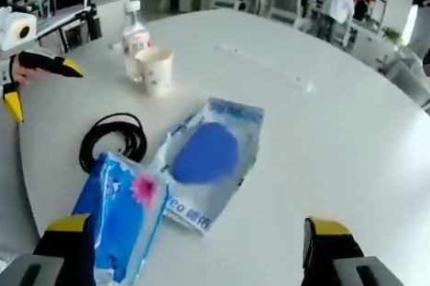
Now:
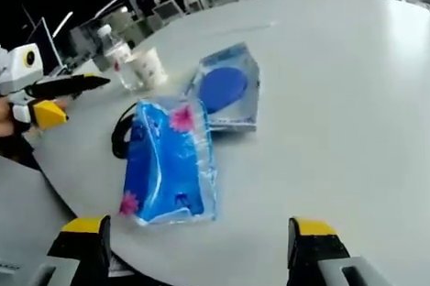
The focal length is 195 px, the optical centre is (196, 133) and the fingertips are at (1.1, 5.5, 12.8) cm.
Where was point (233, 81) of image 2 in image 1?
[223, 155]
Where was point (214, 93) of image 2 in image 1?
[196, 157]
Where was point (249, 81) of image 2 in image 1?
[237, 169]
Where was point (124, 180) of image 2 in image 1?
[75, 203]
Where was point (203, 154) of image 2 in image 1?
[146, 235]
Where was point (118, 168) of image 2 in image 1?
[77, 184]
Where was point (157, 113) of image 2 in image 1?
[122, 172]
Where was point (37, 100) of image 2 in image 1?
[11, 86]
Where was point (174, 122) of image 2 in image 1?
[136, 187]
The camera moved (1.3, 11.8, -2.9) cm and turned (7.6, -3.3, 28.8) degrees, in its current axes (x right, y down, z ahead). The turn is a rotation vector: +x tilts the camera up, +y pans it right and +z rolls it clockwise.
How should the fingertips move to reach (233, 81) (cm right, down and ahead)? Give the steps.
In image 1: (223, 155)
Lens distortion: small
Without the rotation = (223, 155) rotated by (-7.6, 3.3, -28.8) degrees = (249, 162)
Shift in y = 162 - 81 = 81 px
Pixels from centre = 162 - 133 = 29 px
Depth = (focal length * move down - pixels from centre * move ahead) / shift = (195 * 11.8 - 29 * (-2.9)) / 81 = (2301 - (-84.1)) / 81 = 2385.1 / 81 = 29.4 cm
Right of the camera: about 5.8 cm
Down from the camera: about -8.3 cm
From the fingertips = (right, down, depth) - fingertips = (5.8, -8.3, 29.4) - (1.1, 5.5, 12.8) = (4.7, -13.8, 16.6) cm
Would the fingertips close on that exact spot? no
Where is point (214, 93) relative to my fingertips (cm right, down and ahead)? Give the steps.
In image 1: (196, 157)
Lens distortion: small
Without the rotation = (196, 157) rotated by (-7.6, 3.3, -28.8) degrees = (225, 177)
Shift in y = 177 - 93 = 84 px
Pixels from centre = 177 - 133 = 44 px
Depth = (focal length * move down - pixels from centre * move ahead) / shift = (195 * 11.8 - 44 * (-2.9)) / 84 = (2301 - (-127.6)) / 84 = 2428.6 / 84 = 28.9 cm
Right of the camera = (x - centre x) * depth / focal length = (214 - 196) * 28.9 / 195 = 2.7 cm
Down from the camera = (y - centre y) * depth / focal length = (93 - 133) * 28.9 / 195 = -5.9 cm
From the fingertips = (right, down, depth) - fingertips = (2.7, -5.9, 28.9) - (1.1, 5.5, 12.8) = (1.6, -11.4, 16.1) cm
Would the fingertips close on that exact spot? no
